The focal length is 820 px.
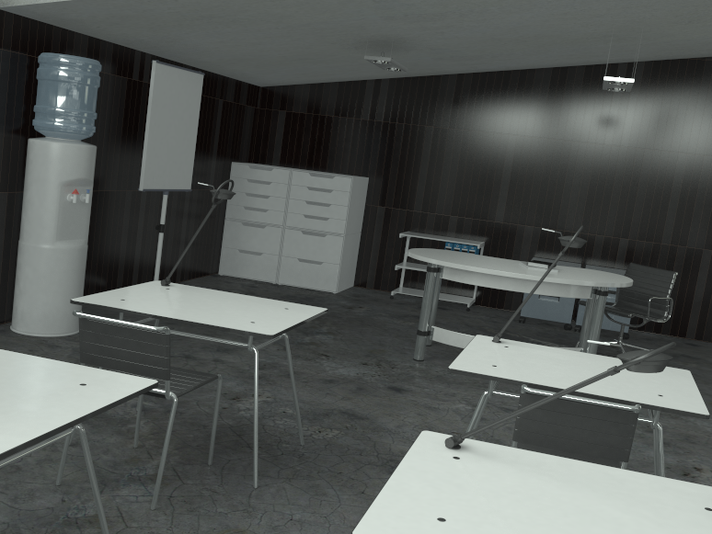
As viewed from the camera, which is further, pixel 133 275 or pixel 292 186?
pixel 292 186

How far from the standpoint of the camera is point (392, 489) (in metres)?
1.82

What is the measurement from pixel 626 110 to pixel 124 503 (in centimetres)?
626

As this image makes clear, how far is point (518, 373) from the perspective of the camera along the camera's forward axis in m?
2.98

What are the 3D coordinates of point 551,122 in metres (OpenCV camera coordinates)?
(1.92, -1.42, 7.94)

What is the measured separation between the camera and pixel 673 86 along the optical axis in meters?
7.60

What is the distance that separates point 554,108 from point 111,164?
4210 mm

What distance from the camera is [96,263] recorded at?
636cm

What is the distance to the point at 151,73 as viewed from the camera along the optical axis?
5995 millimetres

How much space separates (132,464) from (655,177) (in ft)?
19.5

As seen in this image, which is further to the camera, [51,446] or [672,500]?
[51,446]

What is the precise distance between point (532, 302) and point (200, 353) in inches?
138

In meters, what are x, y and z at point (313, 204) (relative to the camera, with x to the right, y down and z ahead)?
(-0.45, -0.67, 8.67)

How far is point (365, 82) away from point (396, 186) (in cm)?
112

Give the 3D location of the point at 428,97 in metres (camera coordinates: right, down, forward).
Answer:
(0.74, -1.72, 8.26)

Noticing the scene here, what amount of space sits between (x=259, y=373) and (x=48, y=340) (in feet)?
4.52

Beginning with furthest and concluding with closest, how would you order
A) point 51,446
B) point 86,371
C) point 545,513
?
1. point 51,446
2. point 86,371
3. point 545,513

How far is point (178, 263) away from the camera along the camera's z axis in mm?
3892

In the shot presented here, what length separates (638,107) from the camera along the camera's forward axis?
770 cm

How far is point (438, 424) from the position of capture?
4.40 metres

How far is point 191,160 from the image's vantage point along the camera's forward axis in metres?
6.65

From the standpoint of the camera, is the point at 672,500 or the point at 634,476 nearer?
the point at 672,500

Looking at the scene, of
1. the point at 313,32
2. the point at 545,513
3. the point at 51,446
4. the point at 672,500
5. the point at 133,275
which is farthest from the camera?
the point at 133,275
